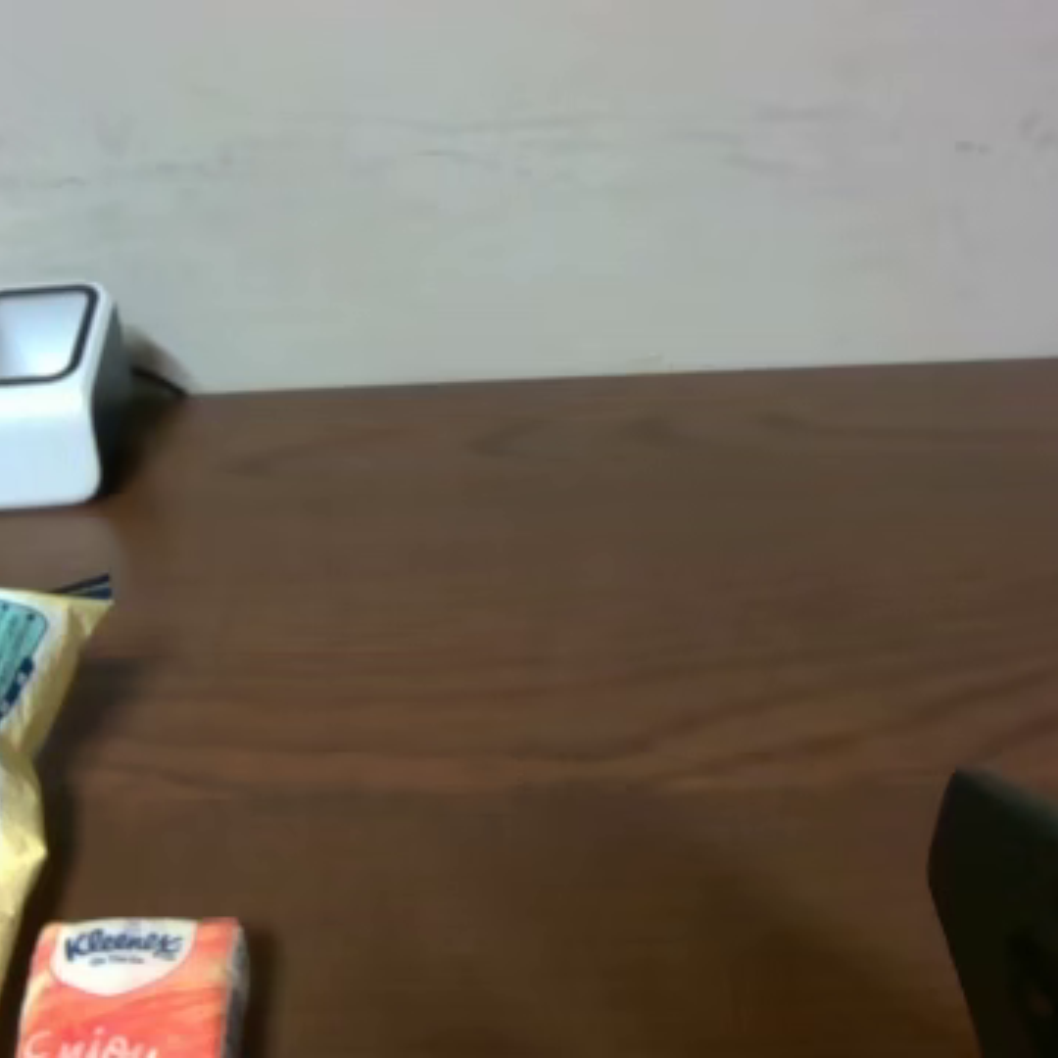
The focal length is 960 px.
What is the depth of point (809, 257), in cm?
56.4
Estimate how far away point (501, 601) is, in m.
0.408
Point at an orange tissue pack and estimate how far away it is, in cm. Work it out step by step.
Position in the image: (133, 980)
Edge pixels: (27, 987), (245, 987)
Apparent size = 245 - 27 = 218 px
Real size ≈ 5.2 cm
Depth = focal length * real size / apparent size = 960 * 5.2 / 218 = 22.9 cm
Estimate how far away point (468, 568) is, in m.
0.432
